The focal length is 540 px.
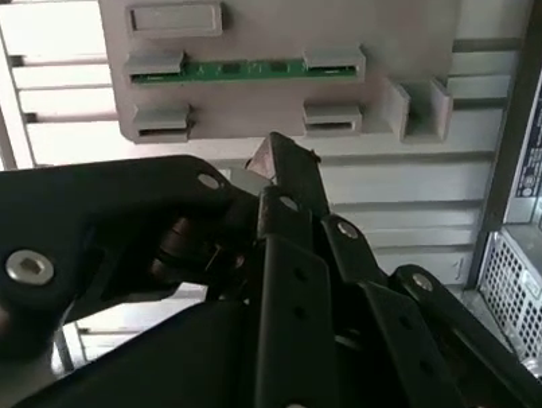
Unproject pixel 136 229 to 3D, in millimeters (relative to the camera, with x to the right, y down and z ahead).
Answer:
(-26, 5, 103)

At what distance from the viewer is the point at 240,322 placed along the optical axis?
89 mm

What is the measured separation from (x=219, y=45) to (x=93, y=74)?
88 mm

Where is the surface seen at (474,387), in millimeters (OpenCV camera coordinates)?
(40, 36, 108)

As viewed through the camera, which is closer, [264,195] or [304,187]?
[264,195]

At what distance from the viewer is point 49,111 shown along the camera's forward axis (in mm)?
358

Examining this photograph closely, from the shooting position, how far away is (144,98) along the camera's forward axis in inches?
13.53

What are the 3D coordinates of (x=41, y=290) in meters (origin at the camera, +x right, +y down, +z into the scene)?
(-0.032, 0.012, 0.072)

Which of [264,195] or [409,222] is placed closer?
[264,195]

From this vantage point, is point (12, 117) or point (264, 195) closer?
point (264, 195)

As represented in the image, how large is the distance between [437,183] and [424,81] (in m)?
0.09

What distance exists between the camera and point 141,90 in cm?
34.1

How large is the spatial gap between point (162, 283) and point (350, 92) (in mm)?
263

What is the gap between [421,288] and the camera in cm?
12.4

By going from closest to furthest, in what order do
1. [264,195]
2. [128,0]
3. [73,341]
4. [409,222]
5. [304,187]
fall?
[264,195] < [304,187] < [128,0] < [409,222] < [73,341]

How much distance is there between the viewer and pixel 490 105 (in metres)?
0.36

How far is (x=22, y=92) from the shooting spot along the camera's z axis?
34.9 centimetres

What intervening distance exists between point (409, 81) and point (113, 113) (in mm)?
198

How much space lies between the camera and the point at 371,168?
1.266 ft

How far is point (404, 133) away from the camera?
32.3cm

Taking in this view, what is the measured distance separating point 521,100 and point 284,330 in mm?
319

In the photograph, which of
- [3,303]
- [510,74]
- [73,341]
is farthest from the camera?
[73,341]

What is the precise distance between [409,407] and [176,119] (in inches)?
11.02
